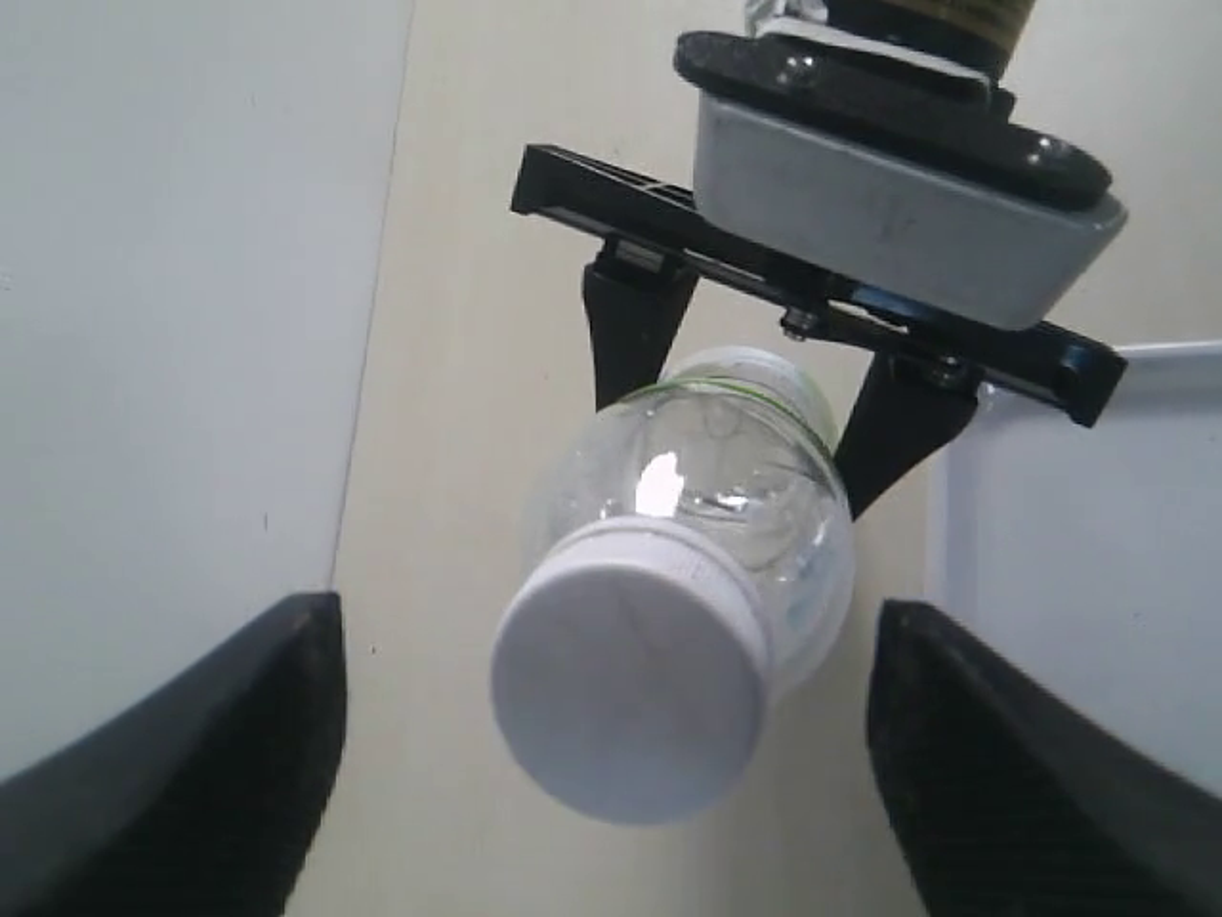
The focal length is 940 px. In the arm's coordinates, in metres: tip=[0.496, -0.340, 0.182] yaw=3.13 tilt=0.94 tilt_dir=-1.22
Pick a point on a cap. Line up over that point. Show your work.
Cap: at (631, 698)
Where the gripper would land: (620, 667)
Offset right in the picture ≈ 0.002 m
Offset up in the picture ≈ -0.004 m
Picture right, in the arm's axes = (cos(yaw), sin(yaw)) = (cos(3.13), sin(3.13)) = (-1.000, 0.012)
Picture up, in the arm's axes = (-sin(yaw), cos(yaw)) = (-0.012, -1.000)
Move = offset right · picture right + offset up · picture up = 0.002 · (-1.000, 0.012) + (-0.004) · (-0.012, -1.000) = (-0.002, 0.004) m
New position = tip + move = (0.496, -0.340) + (-0.002, 0.004) = (0.494, -0.336) m
Distance to move = √((-0.002)² + 0.004²) = 0.004 m
Lined up already (within 0.02 m)? 0.004 < 0.02, so yes
